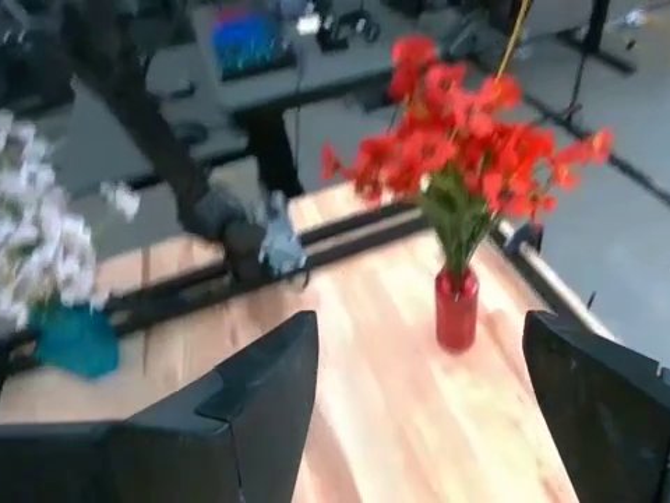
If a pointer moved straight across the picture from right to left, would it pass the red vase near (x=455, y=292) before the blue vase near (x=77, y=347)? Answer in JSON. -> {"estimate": "yes"}
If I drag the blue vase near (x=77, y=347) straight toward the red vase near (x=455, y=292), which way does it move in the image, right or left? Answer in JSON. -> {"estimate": "right"}
